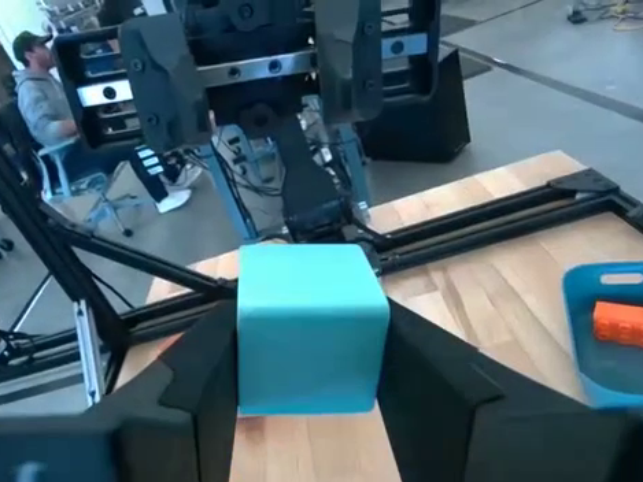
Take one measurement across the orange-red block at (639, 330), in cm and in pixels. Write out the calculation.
True span ≈ 3.7 cm
Endpoints: (637, 346), (642, 307)
Span in the image = sqrt((642 - 637)^2 + (346 - 307)^2) = 39 px
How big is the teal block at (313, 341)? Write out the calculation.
True span ≈ 4.0 cm
Endpoints: (313, 245), (313, 414)
Span in the image = 414 - 245 = 169 px
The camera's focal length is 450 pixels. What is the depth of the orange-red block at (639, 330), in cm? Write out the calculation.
Distance = focal length * true span / span in the image = 450 * 3.7 / 39 = 42.7 cm
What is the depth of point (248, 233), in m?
2.067
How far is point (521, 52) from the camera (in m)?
3.401
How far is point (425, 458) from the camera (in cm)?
7.3
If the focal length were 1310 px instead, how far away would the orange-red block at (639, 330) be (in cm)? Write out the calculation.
Distance = focal length * true span / span in the image = 1310 * 3.7 / 39 = 124.3 cm
